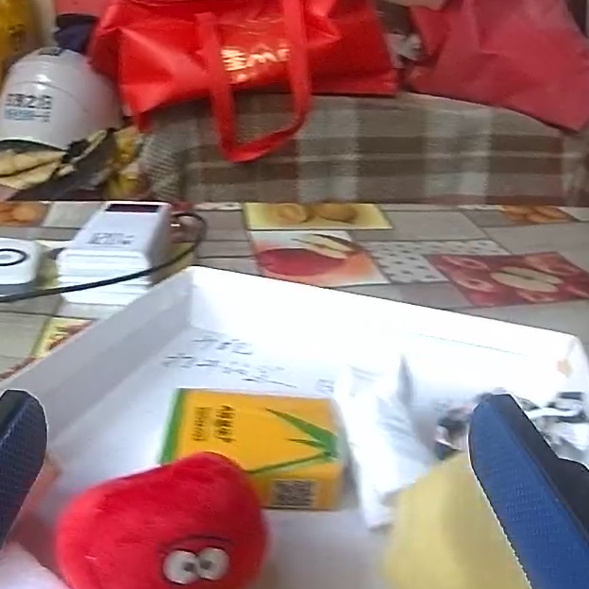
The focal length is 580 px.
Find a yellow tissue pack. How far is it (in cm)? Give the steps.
Pixel: (254, 445)
Edge pixels: (162, 443), (343, 456)
Size in pixels = √((343 - 162)² + (456 - 443)²) = 181 px
Physical size ≈ 7.4 cm
Distance = focal length × physical size / size in pixels = 580 × 7.4 / 181 = 23.7 cm
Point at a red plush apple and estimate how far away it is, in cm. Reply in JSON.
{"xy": [161, 540], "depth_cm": 13.9}
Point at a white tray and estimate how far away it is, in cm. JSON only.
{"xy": [226, 294], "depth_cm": 37.2}
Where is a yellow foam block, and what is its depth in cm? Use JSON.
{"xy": [453, 560], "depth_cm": 15.7}
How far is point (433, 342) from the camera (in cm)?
32.5
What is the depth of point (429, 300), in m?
0.45
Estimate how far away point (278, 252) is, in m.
0.54
